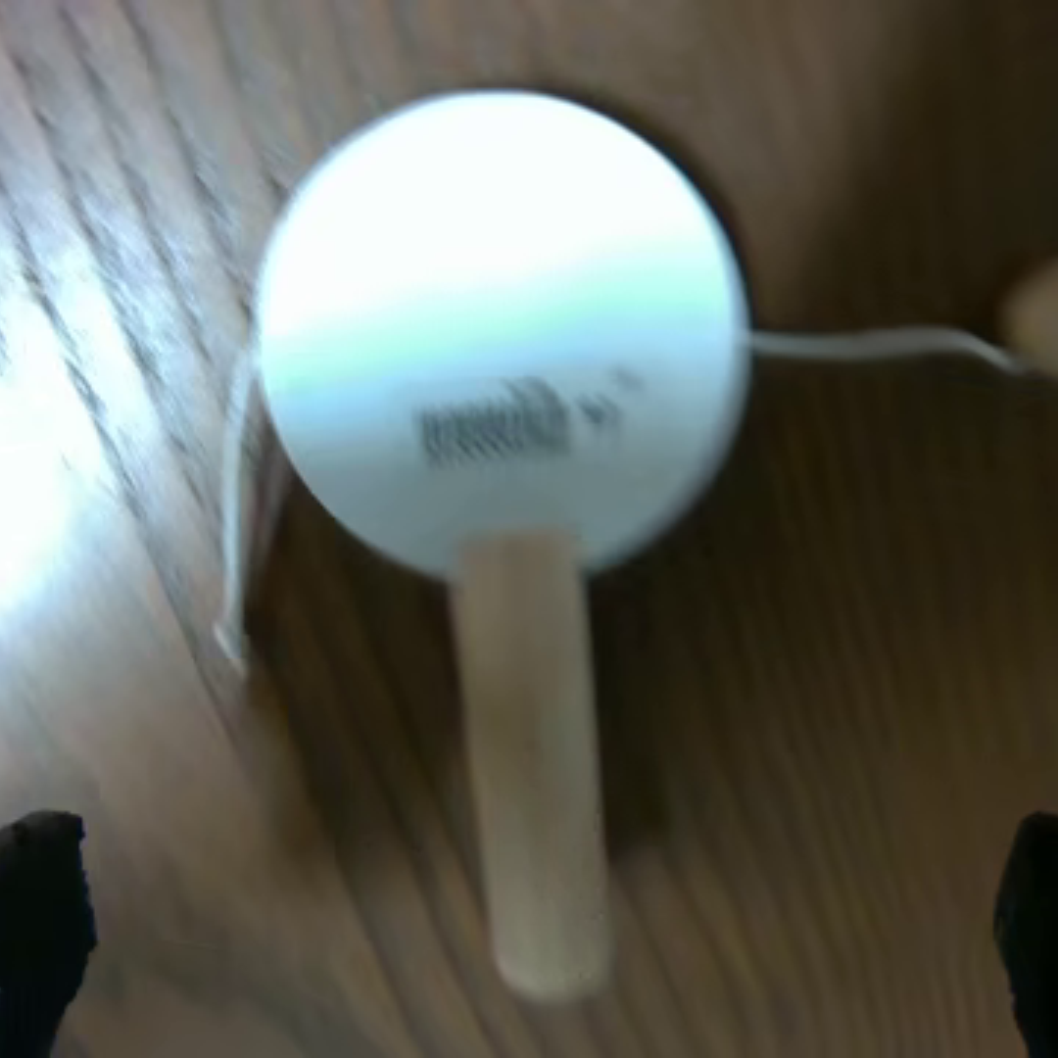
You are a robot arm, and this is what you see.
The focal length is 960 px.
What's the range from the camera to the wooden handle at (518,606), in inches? 4.2 in
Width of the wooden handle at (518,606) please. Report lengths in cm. 1.5 cm
